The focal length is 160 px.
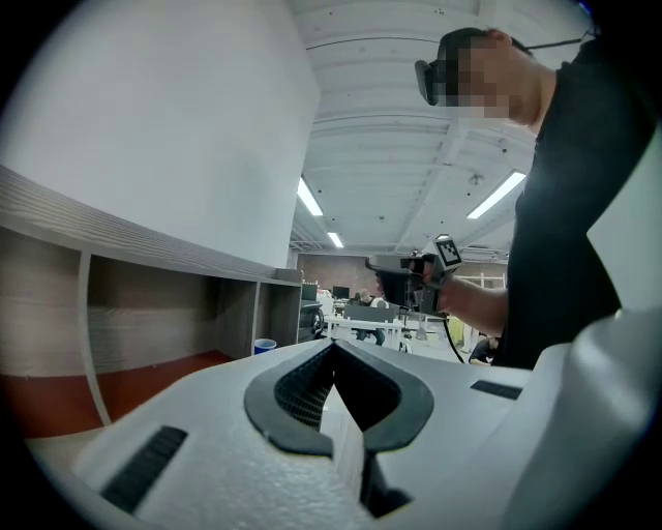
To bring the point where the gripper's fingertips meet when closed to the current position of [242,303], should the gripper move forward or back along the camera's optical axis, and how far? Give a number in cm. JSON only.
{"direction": "forward", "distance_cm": 23.5}

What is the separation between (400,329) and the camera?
2.22m

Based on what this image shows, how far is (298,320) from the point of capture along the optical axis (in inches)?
22.41

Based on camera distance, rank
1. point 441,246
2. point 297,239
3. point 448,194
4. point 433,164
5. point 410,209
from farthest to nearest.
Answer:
point 297,239 > point 410,209 > point 448,194 > point 433,164 > point 441,246

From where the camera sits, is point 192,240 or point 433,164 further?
point 433,164

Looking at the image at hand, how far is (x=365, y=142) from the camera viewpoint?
5.193 ft

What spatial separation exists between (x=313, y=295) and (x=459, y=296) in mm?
2605

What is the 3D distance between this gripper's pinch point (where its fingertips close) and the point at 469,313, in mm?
325

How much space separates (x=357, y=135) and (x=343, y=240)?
3.59m

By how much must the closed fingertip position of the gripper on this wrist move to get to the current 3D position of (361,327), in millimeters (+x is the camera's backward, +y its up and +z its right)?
(-2203, -957, 475)

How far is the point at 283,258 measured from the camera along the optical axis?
712mm

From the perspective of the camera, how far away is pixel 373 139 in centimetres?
152.2

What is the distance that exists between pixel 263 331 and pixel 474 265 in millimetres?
5996

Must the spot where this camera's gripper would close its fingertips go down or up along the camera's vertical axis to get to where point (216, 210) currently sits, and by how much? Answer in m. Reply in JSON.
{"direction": "up", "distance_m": 0.190}

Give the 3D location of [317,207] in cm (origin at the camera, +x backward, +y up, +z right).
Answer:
(-242.3, 90.0, -22.0)

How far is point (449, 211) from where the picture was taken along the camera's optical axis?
2.70 m

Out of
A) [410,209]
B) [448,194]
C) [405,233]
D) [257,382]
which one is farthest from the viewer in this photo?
[405,233]

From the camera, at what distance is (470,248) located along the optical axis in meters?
3.90

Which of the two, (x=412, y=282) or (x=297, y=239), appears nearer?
(x=412, y=282)

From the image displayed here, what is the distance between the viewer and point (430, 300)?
261 millimetres

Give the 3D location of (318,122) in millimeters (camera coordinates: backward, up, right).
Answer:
(-1363, 1545, -138)

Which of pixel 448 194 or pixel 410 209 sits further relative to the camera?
pixel 410 209

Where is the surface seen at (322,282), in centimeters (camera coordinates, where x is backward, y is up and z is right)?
(-488.6, -59.7, -26.8)

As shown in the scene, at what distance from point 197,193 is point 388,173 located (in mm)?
2454

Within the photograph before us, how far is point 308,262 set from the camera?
201.93 inches

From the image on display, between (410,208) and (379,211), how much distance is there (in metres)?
0.65

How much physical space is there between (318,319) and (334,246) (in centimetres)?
395.5
